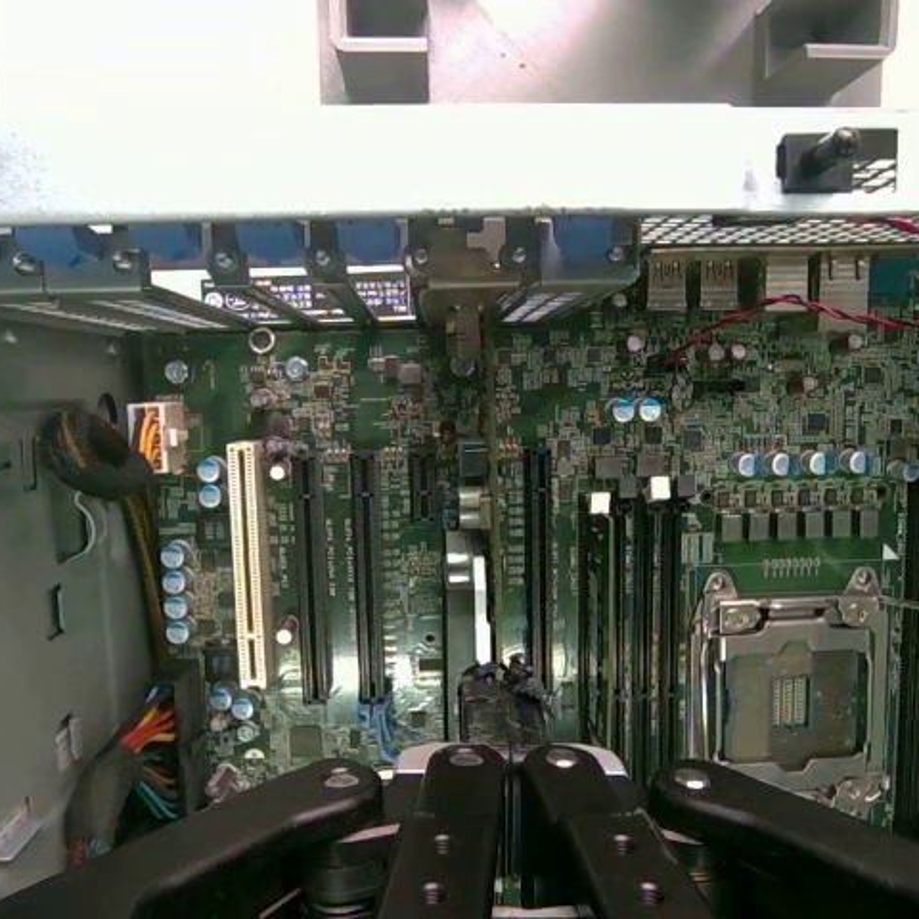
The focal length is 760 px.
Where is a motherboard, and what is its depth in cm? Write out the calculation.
Pixel: (632, 521)
Endpoints: (162, 534), (913, 538)
Span in the image = sqrt((913 - 162)**2 + (538 - 534)**2) = 751 px
True span ~ 27.5 cm
Depth = focal length * true span / span in the image = 760 * 27.5 / 751 = 27.8 cm
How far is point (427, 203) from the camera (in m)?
0.115
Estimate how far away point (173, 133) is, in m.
0.112
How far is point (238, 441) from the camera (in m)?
0.266
